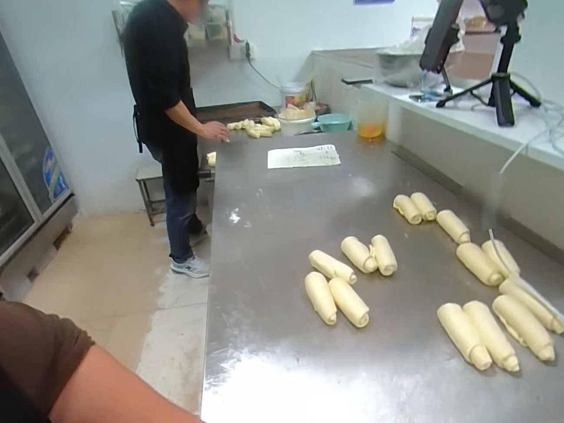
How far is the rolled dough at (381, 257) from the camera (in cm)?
61.2
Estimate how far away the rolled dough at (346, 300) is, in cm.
51.4
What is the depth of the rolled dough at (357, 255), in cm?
60.6
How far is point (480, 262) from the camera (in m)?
0.56
